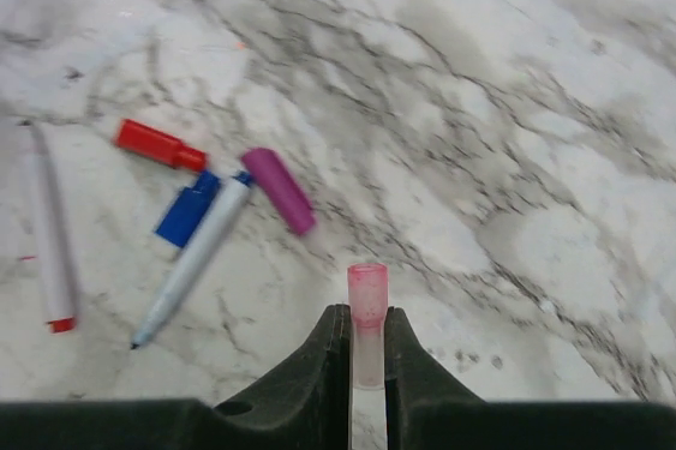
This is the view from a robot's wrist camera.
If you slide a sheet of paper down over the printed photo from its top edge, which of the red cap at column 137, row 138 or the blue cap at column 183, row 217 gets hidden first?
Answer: The red cap
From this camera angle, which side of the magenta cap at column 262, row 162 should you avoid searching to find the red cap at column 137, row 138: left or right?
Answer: Right
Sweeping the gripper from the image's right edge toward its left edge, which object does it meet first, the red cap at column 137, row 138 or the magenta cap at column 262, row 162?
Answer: The magenta cap
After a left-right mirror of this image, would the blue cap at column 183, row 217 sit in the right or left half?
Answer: Right
